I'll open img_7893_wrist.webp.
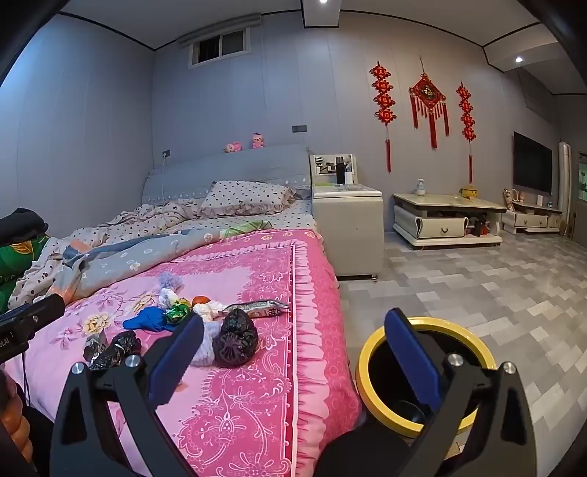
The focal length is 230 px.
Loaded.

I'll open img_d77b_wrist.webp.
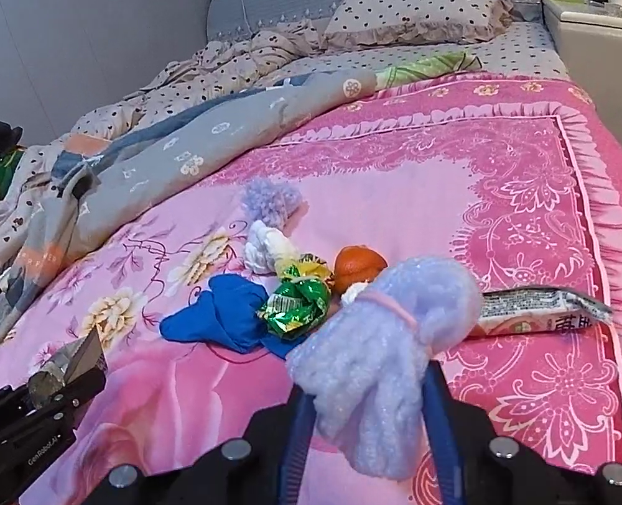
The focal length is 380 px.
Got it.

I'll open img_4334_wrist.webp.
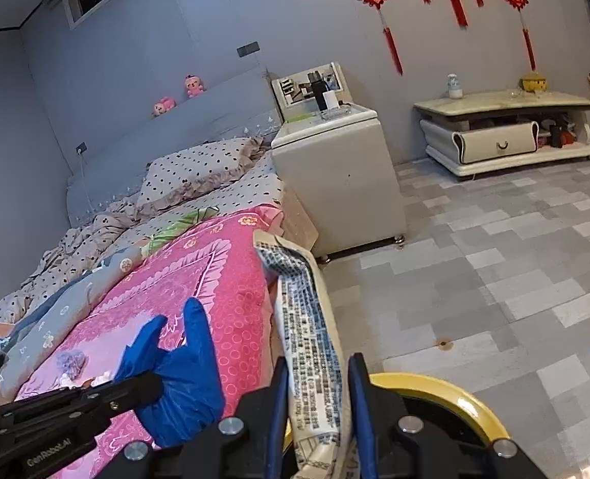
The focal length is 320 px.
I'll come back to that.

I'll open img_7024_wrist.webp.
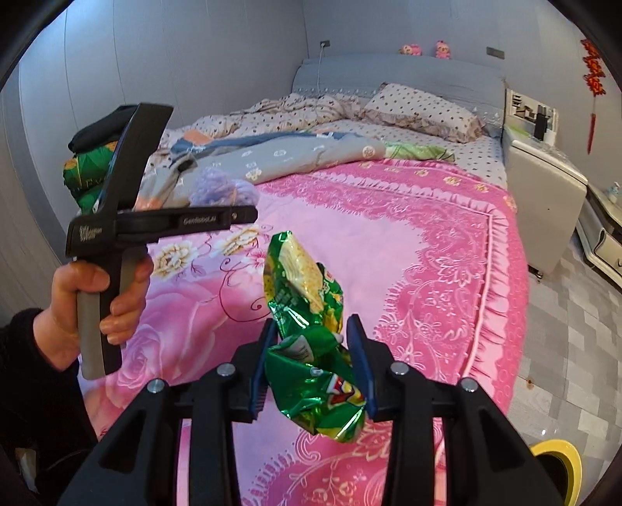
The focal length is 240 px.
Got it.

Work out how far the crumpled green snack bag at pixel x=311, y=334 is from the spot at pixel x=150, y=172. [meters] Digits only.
1.05
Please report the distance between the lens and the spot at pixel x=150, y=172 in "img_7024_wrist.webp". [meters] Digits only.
0.79
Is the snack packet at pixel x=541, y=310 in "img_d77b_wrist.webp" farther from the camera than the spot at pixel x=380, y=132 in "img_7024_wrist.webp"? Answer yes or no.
No
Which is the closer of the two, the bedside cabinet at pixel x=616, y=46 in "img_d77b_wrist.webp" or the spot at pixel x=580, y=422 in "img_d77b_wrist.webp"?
spot at pixel x=580, y=422 in "img_d77b_wrist.webp"
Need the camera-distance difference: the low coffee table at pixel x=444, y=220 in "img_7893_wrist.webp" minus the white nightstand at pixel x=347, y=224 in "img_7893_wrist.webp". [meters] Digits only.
0.40
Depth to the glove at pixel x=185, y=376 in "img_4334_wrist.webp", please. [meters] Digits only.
0.19
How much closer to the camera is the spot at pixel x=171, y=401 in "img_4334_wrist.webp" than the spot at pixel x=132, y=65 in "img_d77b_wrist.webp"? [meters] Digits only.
1.66
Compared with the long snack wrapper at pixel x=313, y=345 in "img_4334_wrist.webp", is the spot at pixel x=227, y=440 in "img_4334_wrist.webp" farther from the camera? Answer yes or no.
No
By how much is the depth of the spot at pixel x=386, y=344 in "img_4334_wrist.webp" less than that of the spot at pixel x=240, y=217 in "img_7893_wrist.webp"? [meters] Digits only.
0.84
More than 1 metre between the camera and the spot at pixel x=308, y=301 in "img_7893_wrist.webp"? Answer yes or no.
No
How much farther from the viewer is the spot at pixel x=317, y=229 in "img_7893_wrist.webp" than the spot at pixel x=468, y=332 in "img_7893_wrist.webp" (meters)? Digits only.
1.03
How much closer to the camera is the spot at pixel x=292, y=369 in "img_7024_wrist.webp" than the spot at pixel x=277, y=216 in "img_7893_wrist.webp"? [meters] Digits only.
1.47
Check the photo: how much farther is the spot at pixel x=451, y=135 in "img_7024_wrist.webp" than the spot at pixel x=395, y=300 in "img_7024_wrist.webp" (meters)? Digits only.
0.76
